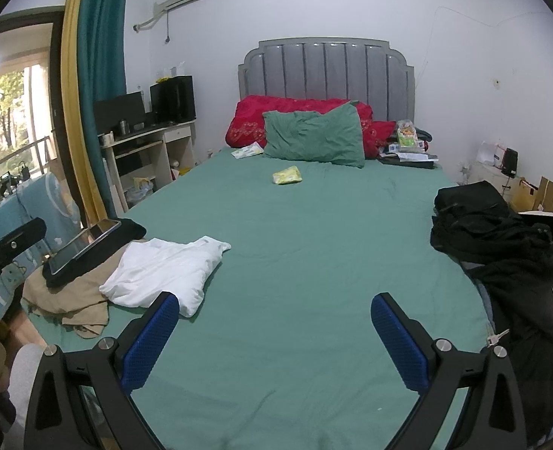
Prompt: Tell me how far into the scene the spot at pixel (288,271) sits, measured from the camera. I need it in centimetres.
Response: 48.3 centimeters

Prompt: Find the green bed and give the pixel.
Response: (296,244)

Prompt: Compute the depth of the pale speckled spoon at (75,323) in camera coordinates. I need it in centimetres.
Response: I can't spot any pale speckled spoon.

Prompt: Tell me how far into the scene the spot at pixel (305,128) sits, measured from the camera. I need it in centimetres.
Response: 122.2 centimeters

